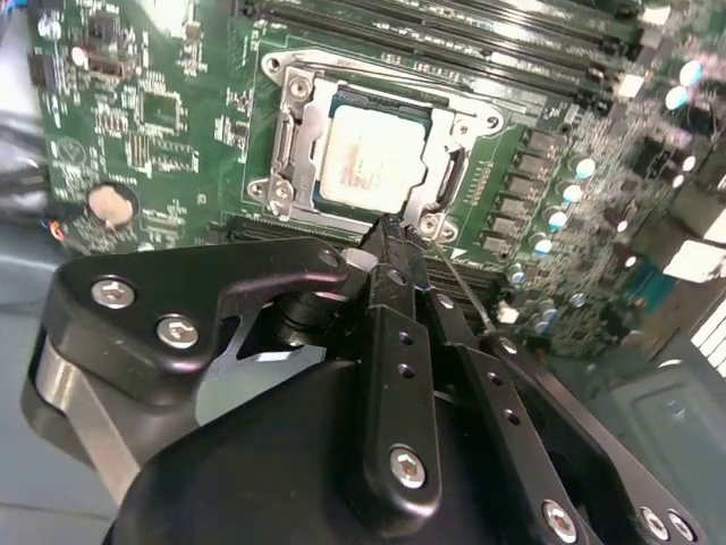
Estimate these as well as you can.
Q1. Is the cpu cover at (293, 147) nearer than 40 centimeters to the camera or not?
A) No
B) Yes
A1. B

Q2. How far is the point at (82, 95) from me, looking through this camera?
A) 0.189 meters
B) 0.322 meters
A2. A

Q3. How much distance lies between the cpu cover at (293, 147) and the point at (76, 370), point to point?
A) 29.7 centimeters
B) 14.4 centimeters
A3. B

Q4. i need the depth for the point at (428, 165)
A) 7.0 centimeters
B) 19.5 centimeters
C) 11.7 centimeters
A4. B

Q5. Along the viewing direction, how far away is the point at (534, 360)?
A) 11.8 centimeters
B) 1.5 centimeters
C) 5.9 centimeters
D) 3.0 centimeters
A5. A

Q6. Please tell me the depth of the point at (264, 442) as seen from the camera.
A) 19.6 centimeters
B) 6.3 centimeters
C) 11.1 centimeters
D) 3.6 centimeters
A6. B

